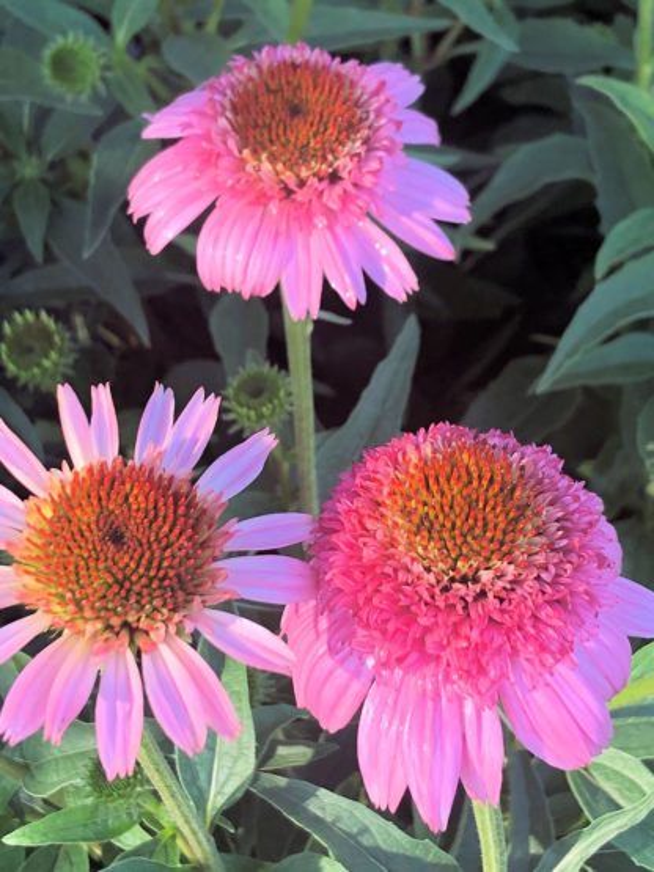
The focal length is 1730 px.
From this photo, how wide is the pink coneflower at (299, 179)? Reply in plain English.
I'd estimate 7.1cm.

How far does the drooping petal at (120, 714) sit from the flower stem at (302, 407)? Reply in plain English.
Estimated: 11.8cm.

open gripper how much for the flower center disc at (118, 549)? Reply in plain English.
I'd say 3.6cm.

